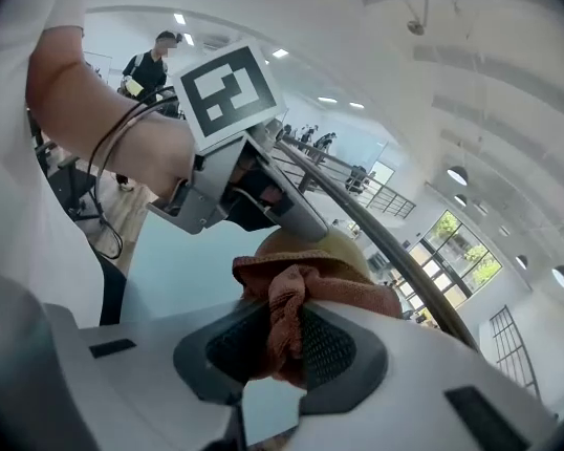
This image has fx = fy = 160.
Find the distance between the spot at column 370, row 110 and the camera. Give it in metres. Digits only.

2.49

How far is the spot at column 406, row 106 from me, looking through this camera (metres)? Digits only.

2.45

Could you figure out which of the spot at column 417, row 233 and the spot at column 188, row 142 is farther away?

spot at column 417, row 233

How far away does the spot at column 315, row 198 sit from the point where this was shot (metres)? Digits only.

3.59

I'm trying to tell which is farther from the camera, the spot at column 390, row 117 or the spot at column 303, row 209.

spot at column 390, row 117

